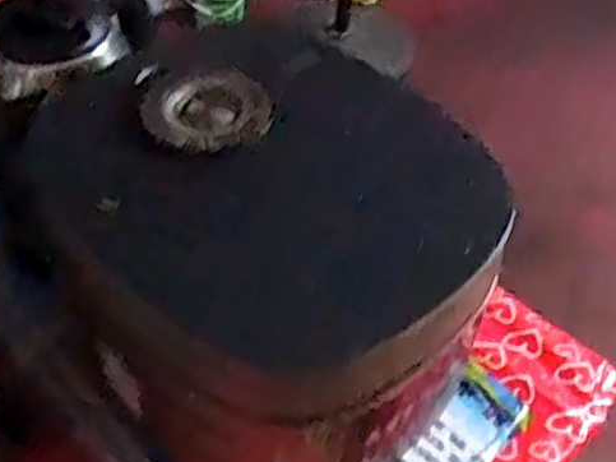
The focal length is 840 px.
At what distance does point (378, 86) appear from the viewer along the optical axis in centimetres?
235.4

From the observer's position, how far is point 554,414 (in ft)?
2.349

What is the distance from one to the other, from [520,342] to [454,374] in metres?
0.090

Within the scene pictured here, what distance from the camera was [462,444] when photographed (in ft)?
2.241

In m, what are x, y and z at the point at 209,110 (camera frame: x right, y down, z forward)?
(-0.064, -0.079, 0.555)

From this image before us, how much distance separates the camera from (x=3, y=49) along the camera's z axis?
0.617 meters

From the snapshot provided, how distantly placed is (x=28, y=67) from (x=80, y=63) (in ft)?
0.122

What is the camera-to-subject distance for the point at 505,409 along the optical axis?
709 millimetres

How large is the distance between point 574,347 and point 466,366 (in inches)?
4.50

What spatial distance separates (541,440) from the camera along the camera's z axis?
2.300ft

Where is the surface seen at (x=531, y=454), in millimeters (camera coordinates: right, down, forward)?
(185, 186, 692)

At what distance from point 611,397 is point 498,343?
10.7 cm

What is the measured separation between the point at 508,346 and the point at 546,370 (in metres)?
0.040

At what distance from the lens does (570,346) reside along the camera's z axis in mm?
765

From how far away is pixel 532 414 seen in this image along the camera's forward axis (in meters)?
0.713

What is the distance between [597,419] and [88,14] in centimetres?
53.1

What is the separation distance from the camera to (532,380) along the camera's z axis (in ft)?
2.410

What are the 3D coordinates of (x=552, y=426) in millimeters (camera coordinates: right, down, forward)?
(208, 166, 710)
